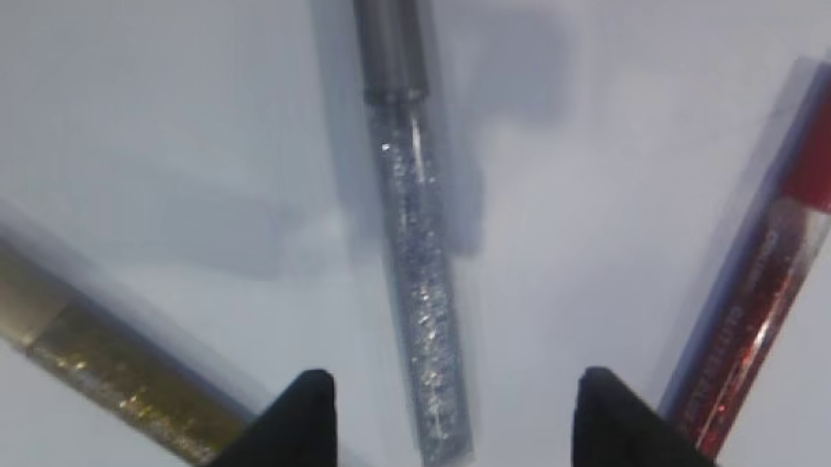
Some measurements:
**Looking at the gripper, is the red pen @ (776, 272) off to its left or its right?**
right

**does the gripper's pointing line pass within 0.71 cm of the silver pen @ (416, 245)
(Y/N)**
N

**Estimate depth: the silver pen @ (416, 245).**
about 15.5 cm

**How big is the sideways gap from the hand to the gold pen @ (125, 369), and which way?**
7.1 cm left

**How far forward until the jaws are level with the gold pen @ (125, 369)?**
about 2.7 cm

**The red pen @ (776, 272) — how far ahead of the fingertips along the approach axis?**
about 5.6 cm

